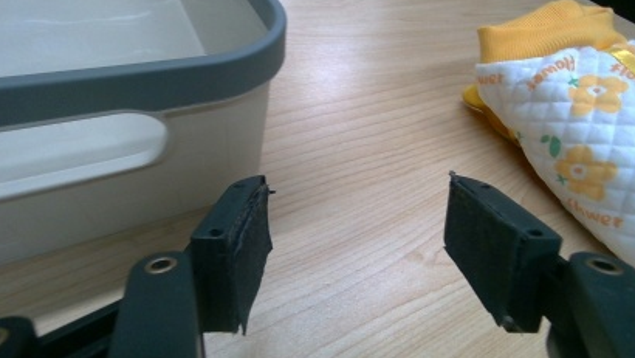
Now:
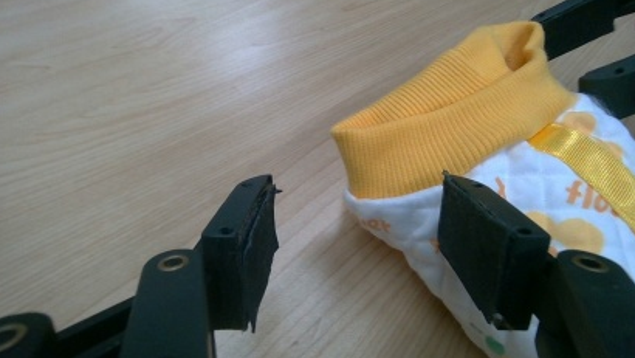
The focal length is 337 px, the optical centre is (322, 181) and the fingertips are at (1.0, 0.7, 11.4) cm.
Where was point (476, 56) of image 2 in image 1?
[568, 7]
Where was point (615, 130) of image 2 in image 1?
out of view
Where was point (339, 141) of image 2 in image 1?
[482, 33]
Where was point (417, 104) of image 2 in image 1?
[527, 22]
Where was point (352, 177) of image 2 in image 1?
[484, 53]
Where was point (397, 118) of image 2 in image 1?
[518, 27]
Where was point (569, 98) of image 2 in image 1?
[622, 35]
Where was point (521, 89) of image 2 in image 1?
[592, 22]
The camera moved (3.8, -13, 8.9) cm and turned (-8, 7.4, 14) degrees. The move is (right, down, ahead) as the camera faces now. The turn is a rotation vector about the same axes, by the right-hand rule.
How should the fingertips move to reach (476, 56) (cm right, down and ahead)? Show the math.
Match in image 1: (568, 7)
Lens distortion: small
With the camera's turn undone = (568, 7) rotated by (8, -7.4, -14) degrees = (472, -93)
Shift in y = -93 - 56 = -149 px
Pixels from centre = -93 - 181 = -274 px
Depth = (focal length * move down - pixels from centre * move ahead) / shift = (337 * (-13) - (-274) * 8.9) / (-149) = (-4381 - (-2438.6)) / (-149) = -1942.4 / (-149) = 13.0 cm
Right of the camera = (x - centre x) * depth / focal length = (476 - 322) * 13.0 / 337 = 5.9 cm
Down from the camera = (y - centre y) * depth / focal length = (56 - 181) * 13.0 / 337 = -4.8 cm
From the fingertips = (right, down, depth) - fingertips = (5.9, -4.8, 13.0) - (1.0, 0.7, 11.4) = (4.9, -5.5, 1.6) cm
Between the fingers? no
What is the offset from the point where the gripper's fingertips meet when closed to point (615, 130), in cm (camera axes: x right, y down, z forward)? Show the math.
Match in image 1: out of view, so can't triangulate
Depth by eye ~ 12.2 cm
Right of the camera = (x - centre x) * depth / focal length = (615 - 322) * 12.2 / 337 = 10.6 cm
Down from the camera = (y - centre y) * depth / focal length = (130 - 181) * 12.2 / 337 = -1.8 cm
From the fingertips = (right, down, depth) - fingertips = (10.6, -1.8, 12.2) - (1.0, 0.7, 11.4) = (9.6, -2.5, 0.8) cm
Between the fingers? no
